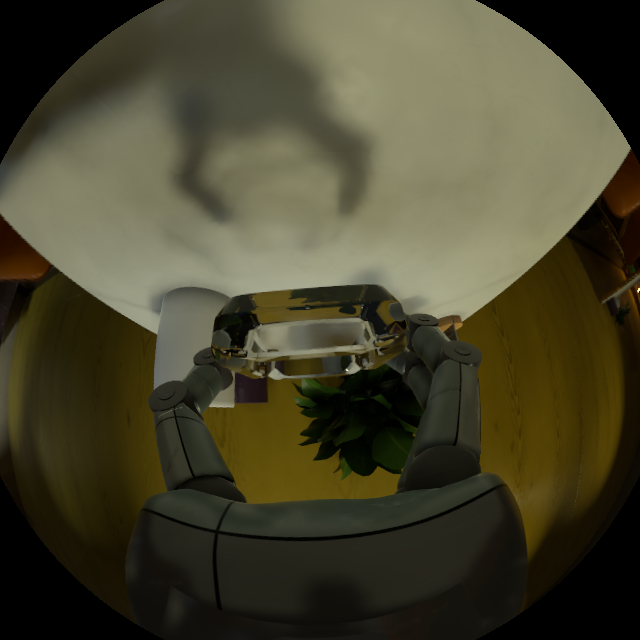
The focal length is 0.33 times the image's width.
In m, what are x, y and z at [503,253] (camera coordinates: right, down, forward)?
(0.274, -0.099, 0.226)

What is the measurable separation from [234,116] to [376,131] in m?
0.094

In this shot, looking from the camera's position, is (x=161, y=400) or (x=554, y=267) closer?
(x=161, y=400)

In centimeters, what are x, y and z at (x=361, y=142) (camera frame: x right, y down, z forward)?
(2.9, -12.3, 11.1)

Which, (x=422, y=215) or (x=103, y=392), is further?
(x=103, y=392)

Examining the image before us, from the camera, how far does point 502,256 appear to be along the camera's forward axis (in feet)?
0.766

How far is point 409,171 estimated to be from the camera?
0.132 metres

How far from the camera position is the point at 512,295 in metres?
0.605

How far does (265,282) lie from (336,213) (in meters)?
0.136

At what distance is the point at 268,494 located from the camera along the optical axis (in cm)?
39.5

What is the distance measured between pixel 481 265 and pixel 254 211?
320 millimetres

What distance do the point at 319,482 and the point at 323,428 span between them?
0.218 m

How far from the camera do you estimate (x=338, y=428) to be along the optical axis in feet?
1.004

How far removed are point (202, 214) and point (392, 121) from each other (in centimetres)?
16.8

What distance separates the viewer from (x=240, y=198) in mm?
148

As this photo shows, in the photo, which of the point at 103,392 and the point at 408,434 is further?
the point at 103,392

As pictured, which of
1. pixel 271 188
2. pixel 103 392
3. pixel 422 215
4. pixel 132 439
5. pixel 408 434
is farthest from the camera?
pixel 103 392

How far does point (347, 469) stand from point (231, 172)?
488 mm

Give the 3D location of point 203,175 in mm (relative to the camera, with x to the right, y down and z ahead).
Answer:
(-88, -109, 119)

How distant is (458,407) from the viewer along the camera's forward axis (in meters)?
0.045

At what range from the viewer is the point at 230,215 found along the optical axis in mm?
162

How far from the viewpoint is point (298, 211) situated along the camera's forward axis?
170mm

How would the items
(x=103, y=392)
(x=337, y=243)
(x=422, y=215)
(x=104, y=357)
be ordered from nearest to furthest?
(x=422, y=215), (x=337, y=243), (x=103, y=392), (x=104, y=357)
